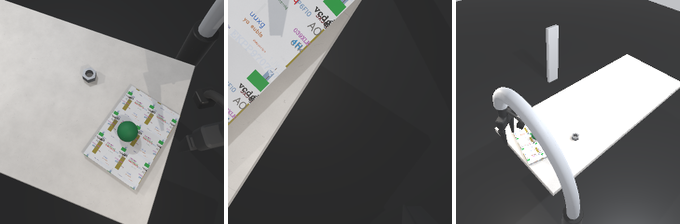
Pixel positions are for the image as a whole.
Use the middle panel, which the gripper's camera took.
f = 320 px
Operator: Estimate the distance from the camera to the surface at column 385, row 12.
(a) 1.008m
(b) 1.705m
(c) 0.596m
(d) 2.884m
Robot: a
Operator: Estimate the distance from the camera to the surface at column 300, row 142.
(a) 1.072m
(b) 2.209m
(c) 9.391m
(d) 4.555m
Robot: a
Operator: Estimate the distance from the camera to the surface at column 321, row 124.
(a) 1.939m
(b) 1.065m
Robot: b
